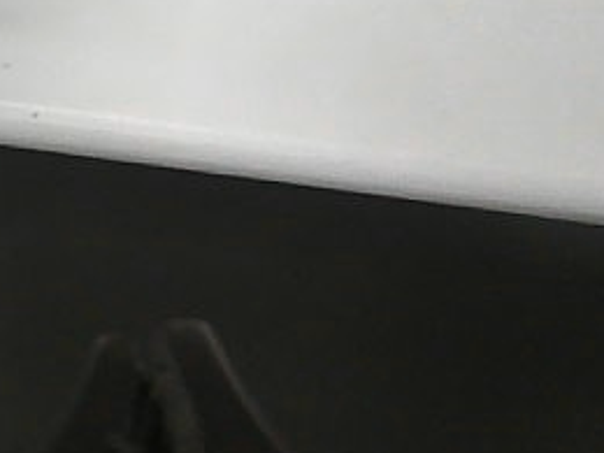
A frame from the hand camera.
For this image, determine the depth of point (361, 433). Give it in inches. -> approximately 43.2in
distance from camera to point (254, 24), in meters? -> approximately 0.424m
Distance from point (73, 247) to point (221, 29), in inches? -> approximately 29.8in
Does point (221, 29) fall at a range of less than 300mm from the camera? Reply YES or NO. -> NO
